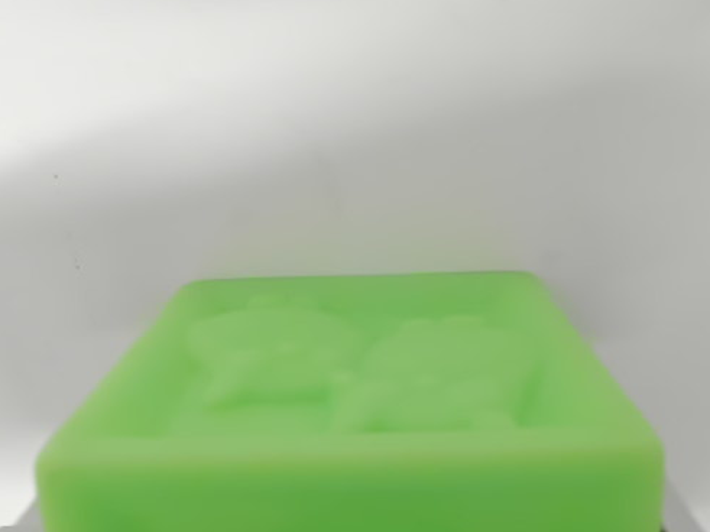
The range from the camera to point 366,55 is one hundred three millimetres.
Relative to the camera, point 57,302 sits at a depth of one hundred fifteen millimetres.
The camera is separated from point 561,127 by one hundred five millimetres.
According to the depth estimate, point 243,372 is eighty-four millimetres from the camera.
